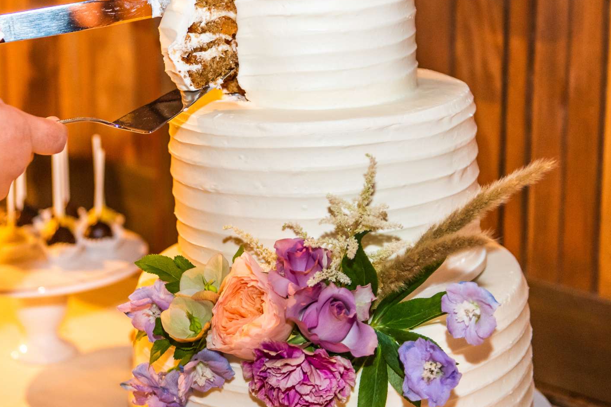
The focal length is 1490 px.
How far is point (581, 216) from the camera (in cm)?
164.2
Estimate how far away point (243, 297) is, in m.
1.175
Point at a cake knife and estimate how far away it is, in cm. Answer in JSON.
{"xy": [40, 20], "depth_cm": 124.0}
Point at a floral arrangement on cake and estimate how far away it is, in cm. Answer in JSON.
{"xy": [315, 312], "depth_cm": 115.0}
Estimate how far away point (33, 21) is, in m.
1.236
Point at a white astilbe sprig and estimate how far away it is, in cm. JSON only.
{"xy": [349, 229], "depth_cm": 116.2}
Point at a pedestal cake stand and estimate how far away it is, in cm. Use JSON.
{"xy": [42, 286], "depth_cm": 163.4}
